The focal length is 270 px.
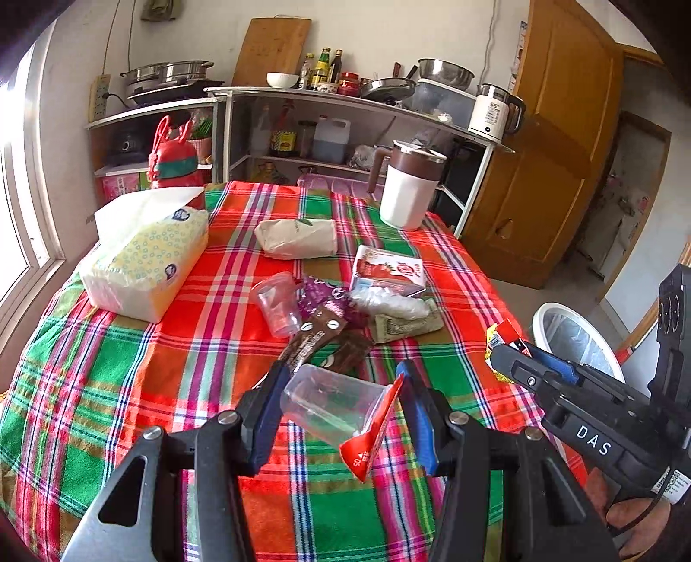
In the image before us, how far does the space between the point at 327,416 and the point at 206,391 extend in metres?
0.122

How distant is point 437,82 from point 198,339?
4.104ft

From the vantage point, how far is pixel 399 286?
0.245 metres

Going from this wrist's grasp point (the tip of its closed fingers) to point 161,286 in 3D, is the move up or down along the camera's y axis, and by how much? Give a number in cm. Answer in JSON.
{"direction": "up", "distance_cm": 4.4}

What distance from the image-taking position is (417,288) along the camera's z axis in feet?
0.807

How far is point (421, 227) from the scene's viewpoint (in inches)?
17.39

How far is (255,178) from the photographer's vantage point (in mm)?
1188

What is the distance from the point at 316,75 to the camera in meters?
0.906

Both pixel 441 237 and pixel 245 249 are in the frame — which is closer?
pixel 245 249

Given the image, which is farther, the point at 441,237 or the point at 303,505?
the point at 441,237

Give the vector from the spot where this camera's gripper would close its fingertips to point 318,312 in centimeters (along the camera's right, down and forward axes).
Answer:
(-1.7, -2.4, 6.9)

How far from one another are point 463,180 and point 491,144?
29.6 centimetres

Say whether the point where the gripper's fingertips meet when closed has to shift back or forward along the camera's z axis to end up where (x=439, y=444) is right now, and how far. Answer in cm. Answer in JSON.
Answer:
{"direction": "back", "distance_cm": 6.6}

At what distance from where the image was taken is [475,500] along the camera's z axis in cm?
4.0

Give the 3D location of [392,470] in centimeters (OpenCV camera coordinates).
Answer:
(3.4, 11.6, 14.9)

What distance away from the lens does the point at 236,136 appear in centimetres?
84.8

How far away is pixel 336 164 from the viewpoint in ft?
3.688

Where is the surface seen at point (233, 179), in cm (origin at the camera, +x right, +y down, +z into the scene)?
(-45.3, -49.3, 97.4)

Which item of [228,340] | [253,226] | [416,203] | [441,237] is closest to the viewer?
[228,340]

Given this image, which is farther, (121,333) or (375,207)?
(375,207)

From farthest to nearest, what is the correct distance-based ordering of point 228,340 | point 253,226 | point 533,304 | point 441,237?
point 533,304 → point 441,237 → point 253,226 → point 228,340

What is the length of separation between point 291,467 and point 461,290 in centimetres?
28.2

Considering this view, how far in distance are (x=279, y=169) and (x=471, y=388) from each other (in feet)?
4.156

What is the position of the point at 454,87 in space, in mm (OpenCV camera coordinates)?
(492, -910, 810)

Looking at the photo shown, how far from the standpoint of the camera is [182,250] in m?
0.217

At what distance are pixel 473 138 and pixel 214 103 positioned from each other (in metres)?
0.980

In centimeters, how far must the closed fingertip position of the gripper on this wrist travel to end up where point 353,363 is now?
7.4
